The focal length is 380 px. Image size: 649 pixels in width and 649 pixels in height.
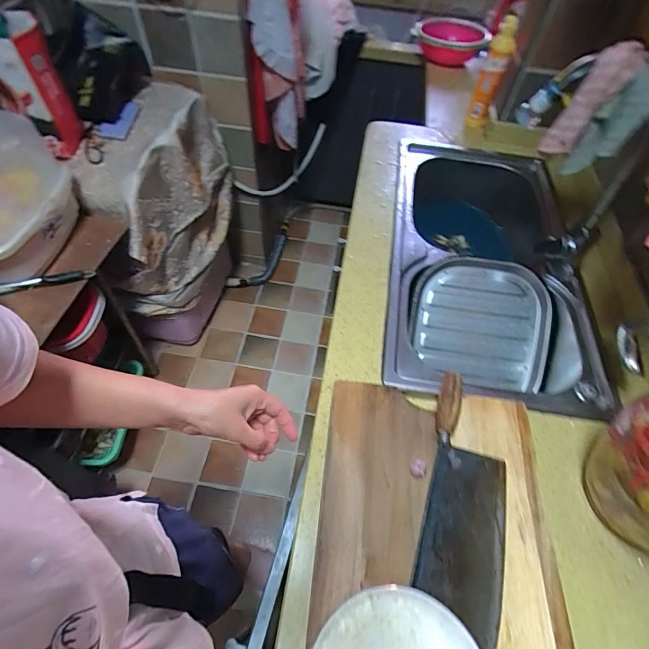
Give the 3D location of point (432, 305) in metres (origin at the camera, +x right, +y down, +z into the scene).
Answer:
(0.233, -0.041, 0.832)

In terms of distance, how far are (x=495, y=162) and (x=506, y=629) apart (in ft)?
3.247

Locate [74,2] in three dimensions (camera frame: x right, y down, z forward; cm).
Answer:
(-78.6, -101.3, 121.5)

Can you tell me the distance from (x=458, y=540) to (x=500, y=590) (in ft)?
0.214

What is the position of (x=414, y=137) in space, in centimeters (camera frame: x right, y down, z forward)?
(23.8, -49.7, 102.4)

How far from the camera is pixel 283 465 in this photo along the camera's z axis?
1.369 metres

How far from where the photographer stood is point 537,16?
2.719 ft

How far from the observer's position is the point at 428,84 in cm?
119.0

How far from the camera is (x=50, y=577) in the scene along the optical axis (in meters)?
0.214

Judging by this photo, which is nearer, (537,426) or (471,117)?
(537,426)

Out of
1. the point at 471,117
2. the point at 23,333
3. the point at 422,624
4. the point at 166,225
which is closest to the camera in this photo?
the point at 23,333

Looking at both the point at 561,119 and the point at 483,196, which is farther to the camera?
the point at 483,196

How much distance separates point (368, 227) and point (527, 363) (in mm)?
452

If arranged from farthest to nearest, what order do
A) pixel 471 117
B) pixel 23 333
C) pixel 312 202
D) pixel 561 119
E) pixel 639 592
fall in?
pixel 312 202 > pixel 471 117 > pixel 561 119 > pixel 639 592 > pixel 23 333

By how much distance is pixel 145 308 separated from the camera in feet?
4.349

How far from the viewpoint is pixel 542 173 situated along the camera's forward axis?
39.50 inches

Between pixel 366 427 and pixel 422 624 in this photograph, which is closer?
pixel 422 624

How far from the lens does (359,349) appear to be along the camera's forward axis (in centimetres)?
67.6

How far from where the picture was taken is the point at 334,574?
0.450 m

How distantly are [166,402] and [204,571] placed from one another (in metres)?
0.262

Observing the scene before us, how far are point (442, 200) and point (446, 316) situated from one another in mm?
437

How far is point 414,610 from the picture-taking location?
1.316 ft

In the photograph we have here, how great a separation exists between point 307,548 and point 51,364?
368 millimetres
